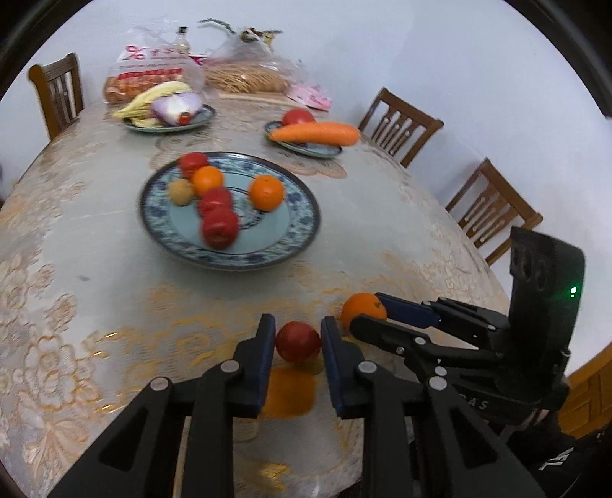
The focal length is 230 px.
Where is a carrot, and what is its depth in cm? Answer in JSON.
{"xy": [330, 133], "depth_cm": 34.9}
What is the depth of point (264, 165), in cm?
26.5
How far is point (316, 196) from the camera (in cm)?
28.7
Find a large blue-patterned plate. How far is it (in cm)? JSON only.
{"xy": [272, 237], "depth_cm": 20.7}
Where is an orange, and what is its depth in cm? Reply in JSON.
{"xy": [266, 190], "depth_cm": 20.7}
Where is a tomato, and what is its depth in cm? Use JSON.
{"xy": [298, 341], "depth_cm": 11.5}
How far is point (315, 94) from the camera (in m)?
0.605
